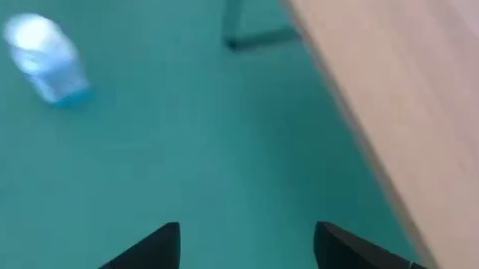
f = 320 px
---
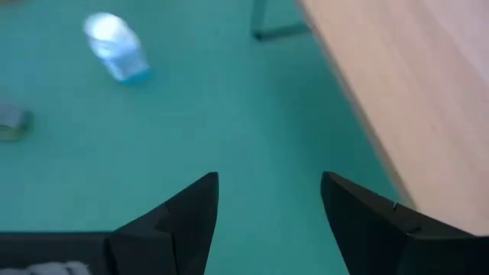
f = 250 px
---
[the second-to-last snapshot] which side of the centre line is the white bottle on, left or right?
left
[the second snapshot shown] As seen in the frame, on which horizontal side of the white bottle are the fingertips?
right
